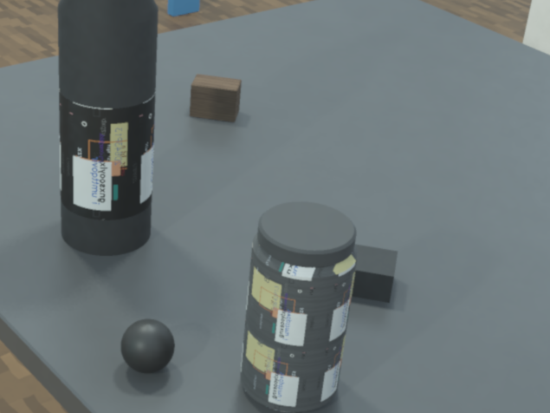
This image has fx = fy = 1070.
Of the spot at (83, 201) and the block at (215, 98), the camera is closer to the spot at (83, 201).
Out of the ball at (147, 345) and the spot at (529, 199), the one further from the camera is the spot at (529, 199).
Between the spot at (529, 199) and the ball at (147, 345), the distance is 20.7 inches.
